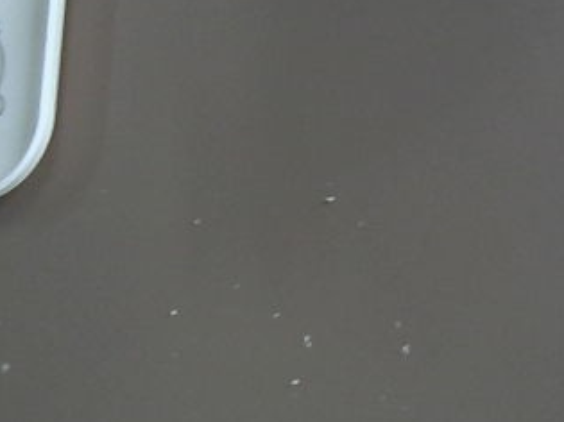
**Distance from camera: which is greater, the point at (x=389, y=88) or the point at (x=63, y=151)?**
point at (x=63, y=151)

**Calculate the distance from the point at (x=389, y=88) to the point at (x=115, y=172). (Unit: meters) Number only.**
0.115

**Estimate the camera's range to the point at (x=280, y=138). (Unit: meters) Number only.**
0.315

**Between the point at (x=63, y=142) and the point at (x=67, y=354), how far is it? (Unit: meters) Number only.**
0.084

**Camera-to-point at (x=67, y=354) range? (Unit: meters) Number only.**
0.338

